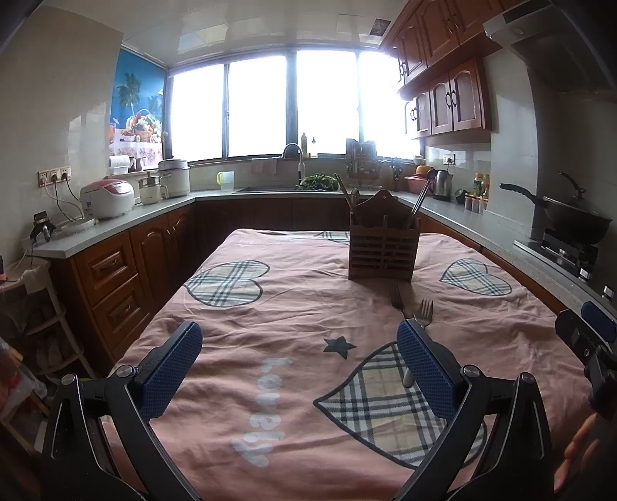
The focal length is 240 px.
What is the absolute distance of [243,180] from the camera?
2030mm

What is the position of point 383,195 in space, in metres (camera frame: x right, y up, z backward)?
(0.188, 0.125, -0.482)

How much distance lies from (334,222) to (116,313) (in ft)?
4.546

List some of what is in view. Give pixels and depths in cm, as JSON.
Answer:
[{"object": "forks", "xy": [425, 315], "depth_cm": 34.9}, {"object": "rice cooker", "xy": [108, 196], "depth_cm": 91.5}, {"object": "table", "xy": [270, 308], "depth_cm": 37.9}, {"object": "holder", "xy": [381, 253], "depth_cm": 46.1}]

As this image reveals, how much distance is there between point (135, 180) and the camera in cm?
136.9

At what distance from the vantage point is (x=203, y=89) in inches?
75.49

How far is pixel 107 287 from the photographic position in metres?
0.777

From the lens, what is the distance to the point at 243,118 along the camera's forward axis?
6.689 feet

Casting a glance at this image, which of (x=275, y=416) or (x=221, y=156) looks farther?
(x=221, y=156)

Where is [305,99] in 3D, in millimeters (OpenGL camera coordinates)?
(86, 1471, -1946)

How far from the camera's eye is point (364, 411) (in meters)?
0.200

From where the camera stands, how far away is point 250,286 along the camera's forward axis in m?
0.451

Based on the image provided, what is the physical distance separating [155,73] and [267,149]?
4.988ft

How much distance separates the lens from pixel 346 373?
0.254 meters

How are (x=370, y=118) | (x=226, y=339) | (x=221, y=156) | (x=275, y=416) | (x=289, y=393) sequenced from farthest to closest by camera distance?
(x=221, y=156), (x=370, y=118), (x=226, y=339), (x=289, y=393), (x=275, y=416)

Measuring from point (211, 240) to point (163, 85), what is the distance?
6.134ft

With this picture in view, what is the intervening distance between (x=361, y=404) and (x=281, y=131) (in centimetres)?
229.3

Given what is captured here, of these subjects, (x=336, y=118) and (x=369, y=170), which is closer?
(x=369, y=170)
